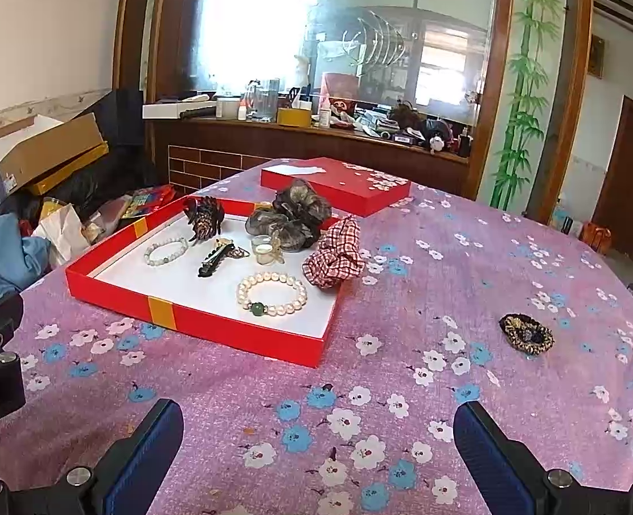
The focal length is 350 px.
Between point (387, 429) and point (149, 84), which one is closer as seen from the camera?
point (387, 429)

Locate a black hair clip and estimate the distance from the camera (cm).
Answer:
(214, 259), 37.3 cm

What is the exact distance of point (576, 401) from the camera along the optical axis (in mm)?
247

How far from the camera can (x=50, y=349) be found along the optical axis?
233mm

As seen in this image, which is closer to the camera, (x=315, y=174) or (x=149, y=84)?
(x=315, y=174)

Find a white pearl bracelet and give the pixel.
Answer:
(272, 295)

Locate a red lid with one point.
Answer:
(336, 184)

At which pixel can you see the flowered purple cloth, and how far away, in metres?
[353, 453], 0.197 metres

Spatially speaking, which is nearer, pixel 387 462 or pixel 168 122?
pixel 387 462

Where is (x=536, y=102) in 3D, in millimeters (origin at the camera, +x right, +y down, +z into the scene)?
(700, -528, 891)

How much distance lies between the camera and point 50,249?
750mm

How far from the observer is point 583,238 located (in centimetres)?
340.0

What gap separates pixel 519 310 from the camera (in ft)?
1.262

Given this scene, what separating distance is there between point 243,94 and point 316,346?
1040 millimetres

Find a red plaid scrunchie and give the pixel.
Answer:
[335, 255]

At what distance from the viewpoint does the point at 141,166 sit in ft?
4.131

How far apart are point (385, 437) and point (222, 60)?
148.0cm

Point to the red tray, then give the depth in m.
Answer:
[234, 326], 0.266 m

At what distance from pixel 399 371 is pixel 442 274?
0.678 ft

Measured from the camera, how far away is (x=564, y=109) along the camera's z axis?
0.780 m

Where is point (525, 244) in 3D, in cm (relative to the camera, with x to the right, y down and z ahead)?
(42.2, -3.8, 61.9)

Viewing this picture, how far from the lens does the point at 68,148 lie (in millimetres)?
894

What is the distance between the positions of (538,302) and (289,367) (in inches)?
14.22
